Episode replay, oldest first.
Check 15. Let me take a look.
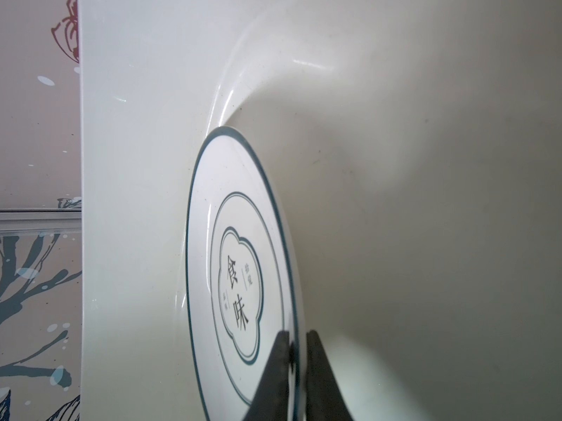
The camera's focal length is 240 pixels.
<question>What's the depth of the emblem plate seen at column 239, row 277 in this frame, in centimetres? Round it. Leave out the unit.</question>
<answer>15</answer>
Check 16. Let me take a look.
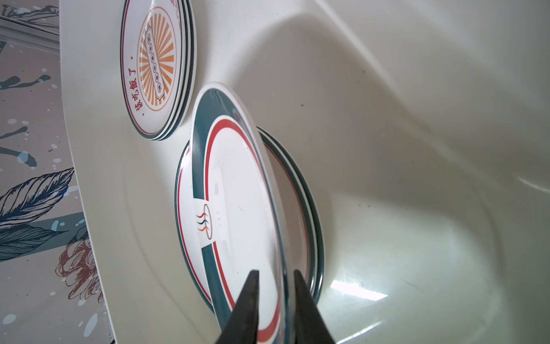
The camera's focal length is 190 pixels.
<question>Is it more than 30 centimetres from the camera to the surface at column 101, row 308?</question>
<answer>Yes</answer>
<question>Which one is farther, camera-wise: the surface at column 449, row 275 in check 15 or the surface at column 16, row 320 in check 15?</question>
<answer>surface at column 16, row 320 in check 15</answer>
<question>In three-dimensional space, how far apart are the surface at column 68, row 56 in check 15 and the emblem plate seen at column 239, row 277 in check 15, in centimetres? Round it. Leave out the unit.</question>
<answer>24</answer>
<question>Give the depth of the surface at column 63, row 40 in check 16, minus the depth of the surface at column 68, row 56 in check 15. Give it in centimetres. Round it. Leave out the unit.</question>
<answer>4</answer>
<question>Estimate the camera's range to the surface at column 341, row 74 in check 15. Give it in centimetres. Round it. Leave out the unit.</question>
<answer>8</answer>
